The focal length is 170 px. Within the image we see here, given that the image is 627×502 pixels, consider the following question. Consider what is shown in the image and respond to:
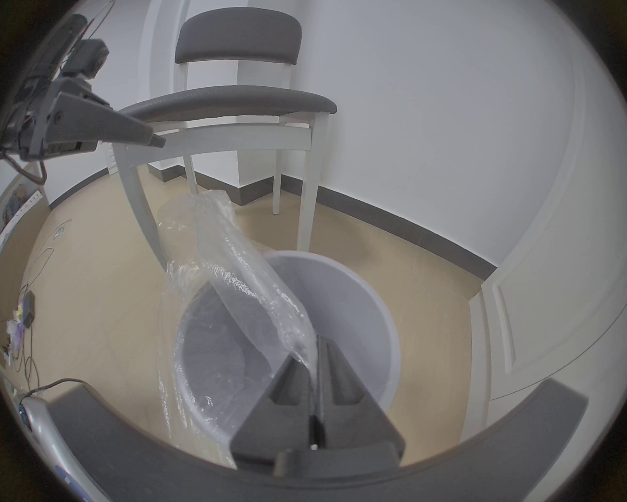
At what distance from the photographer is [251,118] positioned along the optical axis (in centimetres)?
56.5

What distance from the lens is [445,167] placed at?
48.9 cm

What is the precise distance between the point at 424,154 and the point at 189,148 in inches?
27.96

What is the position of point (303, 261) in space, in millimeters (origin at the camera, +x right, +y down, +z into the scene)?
(-16, 14, 241)

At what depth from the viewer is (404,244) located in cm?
70.7

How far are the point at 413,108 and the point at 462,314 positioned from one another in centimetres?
75.1

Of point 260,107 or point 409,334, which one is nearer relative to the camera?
point 260,107

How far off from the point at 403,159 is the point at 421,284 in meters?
0.48

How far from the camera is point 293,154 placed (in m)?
0.80

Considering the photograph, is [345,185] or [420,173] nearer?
[420,173]

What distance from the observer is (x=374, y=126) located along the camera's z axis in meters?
0.54

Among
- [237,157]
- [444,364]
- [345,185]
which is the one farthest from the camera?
[345,185]

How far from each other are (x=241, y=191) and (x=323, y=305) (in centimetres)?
68.5

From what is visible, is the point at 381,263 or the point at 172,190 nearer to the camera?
the point at 381,263

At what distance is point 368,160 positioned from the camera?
0.64 metres

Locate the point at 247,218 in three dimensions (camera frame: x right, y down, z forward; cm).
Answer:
(-28.9, -14.7, 69.7)

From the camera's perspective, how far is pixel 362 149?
0.62 metres

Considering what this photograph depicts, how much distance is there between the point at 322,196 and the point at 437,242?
59.4cm

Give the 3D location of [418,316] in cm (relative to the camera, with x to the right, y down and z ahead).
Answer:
(31.5, 19.4, 44.2)

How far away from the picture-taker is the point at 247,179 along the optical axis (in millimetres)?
727

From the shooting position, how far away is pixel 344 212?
82.6 cm

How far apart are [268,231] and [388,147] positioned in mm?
581

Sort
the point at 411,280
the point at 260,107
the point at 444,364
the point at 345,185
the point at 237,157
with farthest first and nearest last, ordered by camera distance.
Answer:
the point at 345,185
the point at 237,157
the point at 411,280
the point at 444,364
the point at 260,107
